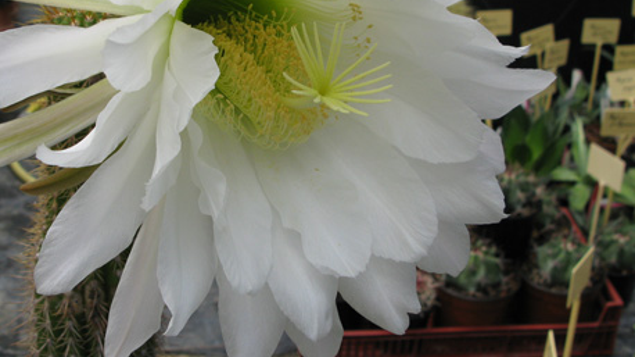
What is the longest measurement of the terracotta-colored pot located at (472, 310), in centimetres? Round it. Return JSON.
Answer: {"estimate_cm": 9}
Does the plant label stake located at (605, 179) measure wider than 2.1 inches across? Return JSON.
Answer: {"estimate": false}
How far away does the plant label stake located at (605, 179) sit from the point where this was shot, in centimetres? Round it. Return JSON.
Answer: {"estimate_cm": 127}
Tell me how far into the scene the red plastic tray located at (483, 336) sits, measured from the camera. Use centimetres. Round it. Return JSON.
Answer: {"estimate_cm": 145}
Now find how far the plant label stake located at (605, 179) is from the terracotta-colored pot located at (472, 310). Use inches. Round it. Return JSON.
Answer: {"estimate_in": 11}
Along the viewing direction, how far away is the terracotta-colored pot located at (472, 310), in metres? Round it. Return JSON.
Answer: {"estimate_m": 1.44}
